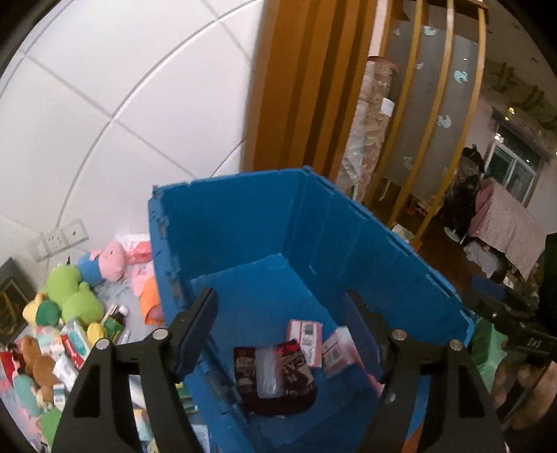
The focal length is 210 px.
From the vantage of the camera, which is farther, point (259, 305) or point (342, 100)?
point (342, 100)

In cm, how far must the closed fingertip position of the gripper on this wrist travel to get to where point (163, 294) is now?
18.0

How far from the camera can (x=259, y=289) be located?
24.22 inches

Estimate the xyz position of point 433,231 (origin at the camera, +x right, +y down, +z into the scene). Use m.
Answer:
(2.465, -0.067, 2.729)

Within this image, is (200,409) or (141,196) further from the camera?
(141,196)

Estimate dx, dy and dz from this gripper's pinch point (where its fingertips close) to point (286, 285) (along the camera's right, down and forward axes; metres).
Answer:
(0.027, 0.116, 0.509)

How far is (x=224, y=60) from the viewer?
1.605ft

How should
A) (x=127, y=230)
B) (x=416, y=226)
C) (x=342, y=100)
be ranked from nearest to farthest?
(x=127, y=230), (x=342, y=100), (x=416, y=226)

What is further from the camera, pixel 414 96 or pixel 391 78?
pixel 414 96

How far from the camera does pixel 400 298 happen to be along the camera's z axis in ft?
1.237

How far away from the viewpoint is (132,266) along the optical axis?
0.573 m

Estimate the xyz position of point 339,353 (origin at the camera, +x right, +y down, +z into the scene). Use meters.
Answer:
(0.129, 0.246, 0.385)

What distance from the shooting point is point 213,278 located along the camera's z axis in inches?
24.17

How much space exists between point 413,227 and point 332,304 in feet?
8.804

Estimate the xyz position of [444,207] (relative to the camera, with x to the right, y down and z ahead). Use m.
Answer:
(2.803, -0.483, 2.790)

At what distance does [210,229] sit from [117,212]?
35.4cm

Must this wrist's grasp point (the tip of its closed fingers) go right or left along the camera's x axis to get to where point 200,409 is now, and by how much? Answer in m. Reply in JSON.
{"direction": "left", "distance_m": 0.074}

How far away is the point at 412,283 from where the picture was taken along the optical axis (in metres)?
0.353

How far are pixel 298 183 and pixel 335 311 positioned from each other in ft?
1.230

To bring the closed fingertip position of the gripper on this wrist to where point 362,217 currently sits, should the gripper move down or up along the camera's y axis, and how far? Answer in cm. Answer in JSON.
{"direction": "up", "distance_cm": 7.3}

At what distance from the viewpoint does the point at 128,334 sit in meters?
0.410

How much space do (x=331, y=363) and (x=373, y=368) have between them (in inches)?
16.45

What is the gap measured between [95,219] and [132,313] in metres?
0.328

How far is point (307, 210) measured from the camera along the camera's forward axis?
0.586 meters

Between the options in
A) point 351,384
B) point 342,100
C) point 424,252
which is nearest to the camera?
point 351,384

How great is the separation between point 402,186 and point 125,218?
1.497 m

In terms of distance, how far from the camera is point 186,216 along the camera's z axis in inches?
18.88
